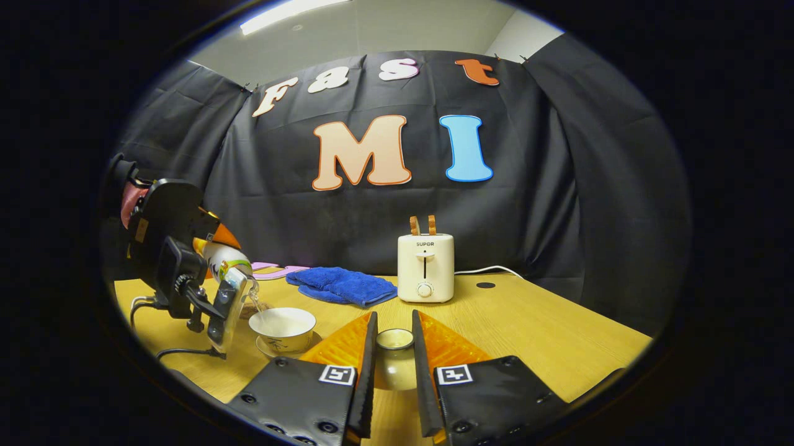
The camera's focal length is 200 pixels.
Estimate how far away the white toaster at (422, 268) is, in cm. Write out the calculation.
True span ≈ 12.4 cm
Endpoints: (397, 268), (453, 268)
Span in pixels = 453 − 397 = 56 px
Distance from the camera = focal length × true span ÷ span in pixels = 200 × 12.4 ÷ 56 = 44.3 cm
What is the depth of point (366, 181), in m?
0.708
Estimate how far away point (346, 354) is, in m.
0.078
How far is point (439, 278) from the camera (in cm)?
40.1
